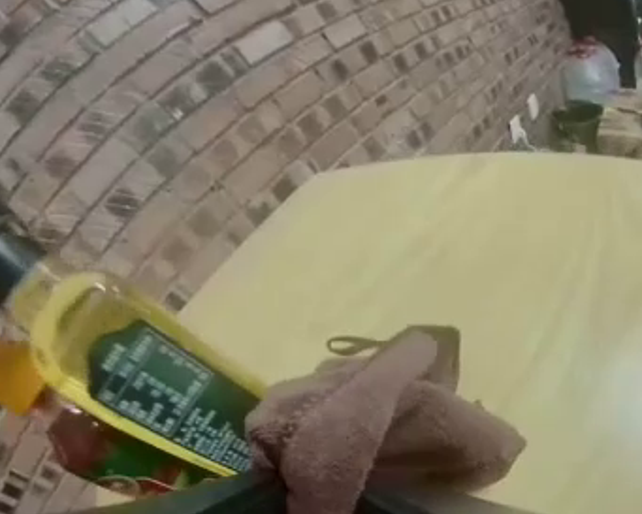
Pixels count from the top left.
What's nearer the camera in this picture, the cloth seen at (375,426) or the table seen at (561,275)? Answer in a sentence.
Between the cloth seen at (375,426) and the table seen at (561,275), the one more in the foreground is the cloth.

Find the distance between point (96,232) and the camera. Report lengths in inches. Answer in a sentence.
Point (96,232) has a depth from the camera of 16.0 inches.

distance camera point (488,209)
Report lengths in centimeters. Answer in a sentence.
In camera coordinates, point (488,209) has a depth of 21.4 centimeters.

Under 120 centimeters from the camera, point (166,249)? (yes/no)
Yes.

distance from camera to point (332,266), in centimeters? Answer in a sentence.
Relative to the camera, point (332,266) sits at a depth of 28.5 centimeters.

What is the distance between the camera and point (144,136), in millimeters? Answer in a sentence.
The camera is separated from point (144,136) by 426 millimeters.

